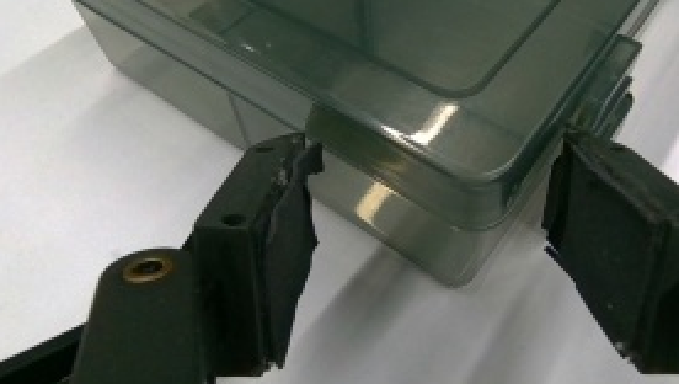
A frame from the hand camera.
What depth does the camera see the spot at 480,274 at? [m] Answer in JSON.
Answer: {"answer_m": 0.121}
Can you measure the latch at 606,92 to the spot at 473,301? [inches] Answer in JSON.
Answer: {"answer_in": 2.1}
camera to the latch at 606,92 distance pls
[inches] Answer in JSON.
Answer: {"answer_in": 3.7}
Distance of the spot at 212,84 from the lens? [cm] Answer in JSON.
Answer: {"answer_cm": 12.4}
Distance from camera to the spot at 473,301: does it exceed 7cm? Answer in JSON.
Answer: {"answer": true}
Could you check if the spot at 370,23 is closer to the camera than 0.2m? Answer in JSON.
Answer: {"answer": true}
